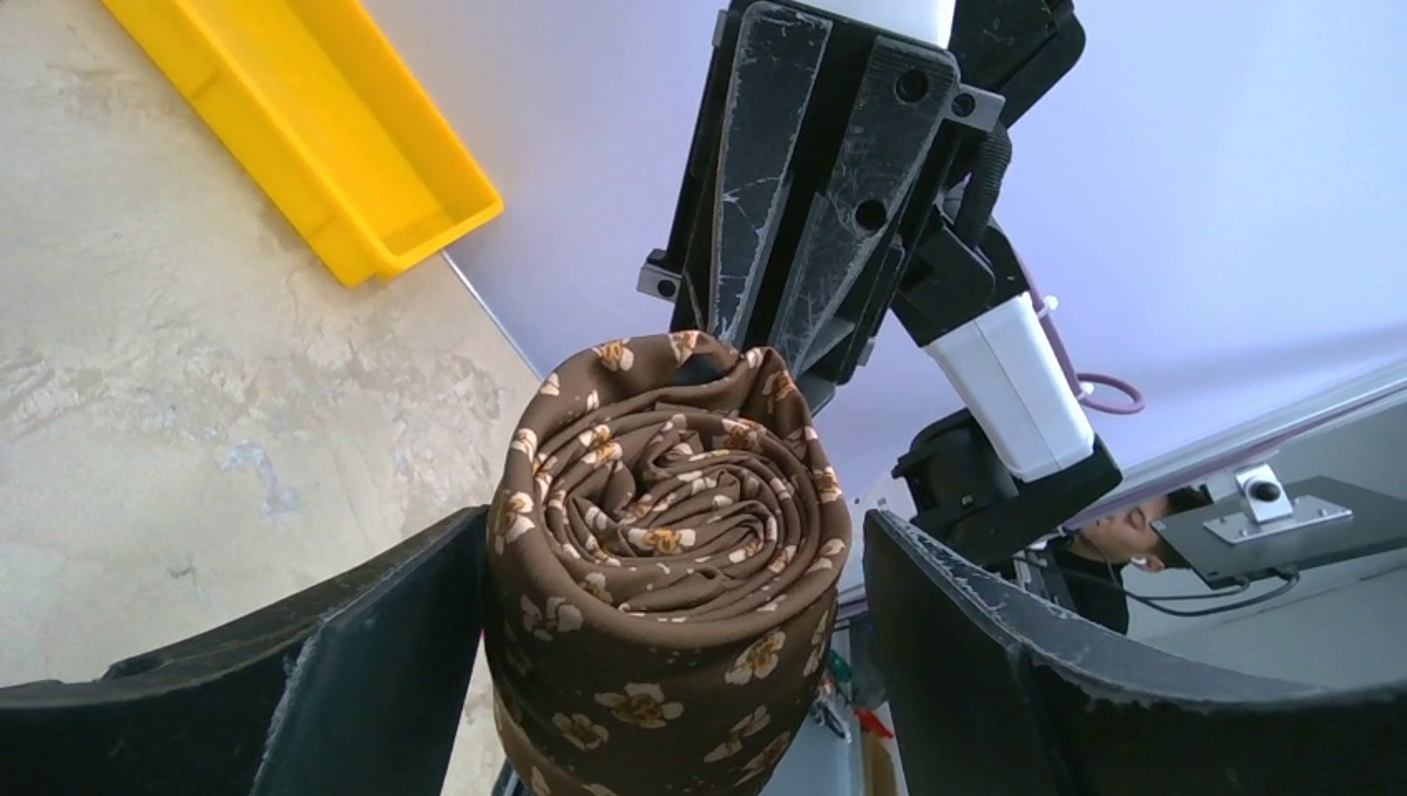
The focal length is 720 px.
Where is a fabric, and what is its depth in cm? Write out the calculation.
Position in the image: (671, 518)
Edges: (488, 563), (842, 563)
Size in the image = 842 - 488 = 354 px
Physical size ~ 5.2 cm
Depth = focal length * physical size / size in the image = 720 * 5.2 / 354 = 10.6 cm
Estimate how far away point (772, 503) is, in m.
0.117
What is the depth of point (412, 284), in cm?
69.1
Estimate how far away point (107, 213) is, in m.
0.454
